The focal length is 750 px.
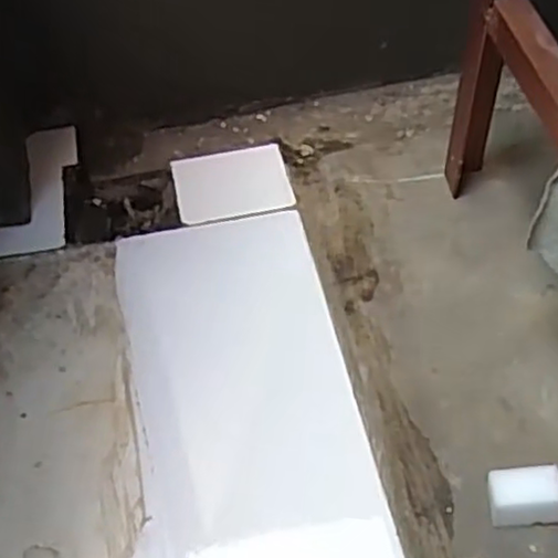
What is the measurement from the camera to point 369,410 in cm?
61.7

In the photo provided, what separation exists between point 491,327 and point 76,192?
446 millimetres

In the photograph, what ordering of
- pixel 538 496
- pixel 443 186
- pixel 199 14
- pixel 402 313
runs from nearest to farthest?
pixel 538 496, pixel 402 313, pixel 443 186, pixel 199 14

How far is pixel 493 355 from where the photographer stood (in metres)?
0.630

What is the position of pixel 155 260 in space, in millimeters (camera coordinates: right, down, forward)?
(-178, -27, 1072)

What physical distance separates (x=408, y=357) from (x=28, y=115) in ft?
1.516

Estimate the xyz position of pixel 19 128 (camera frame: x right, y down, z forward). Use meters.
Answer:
(-0.268, -0.155, 0.778)

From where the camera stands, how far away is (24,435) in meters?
0.605

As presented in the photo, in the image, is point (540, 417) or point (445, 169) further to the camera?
point (445, 169)

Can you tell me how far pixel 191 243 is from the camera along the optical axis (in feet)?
3.571

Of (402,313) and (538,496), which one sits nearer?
(538,496)

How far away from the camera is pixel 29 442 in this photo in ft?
1.978

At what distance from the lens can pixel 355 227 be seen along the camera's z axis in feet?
2.403

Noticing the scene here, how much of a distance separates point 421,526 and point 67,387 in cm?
31.3

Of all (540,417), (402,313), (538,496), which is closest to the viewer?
(538,496)

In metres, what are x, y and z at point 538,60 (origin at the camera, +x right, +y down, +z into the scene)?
(0.188, -0.158, 0.546)

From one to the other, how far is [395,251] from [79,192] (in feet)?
1.120

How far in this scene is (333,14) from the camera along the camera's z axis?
0.906 metres

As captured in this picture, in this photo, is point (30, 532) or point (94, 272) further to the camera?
point (94, 272)

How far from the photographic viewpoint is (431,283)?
690 mm

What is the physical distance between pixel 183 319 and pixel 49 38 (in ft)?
1.553

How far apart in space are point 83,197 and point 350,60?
37.2 centimetres

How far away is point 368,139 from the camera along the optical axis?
82.7cm
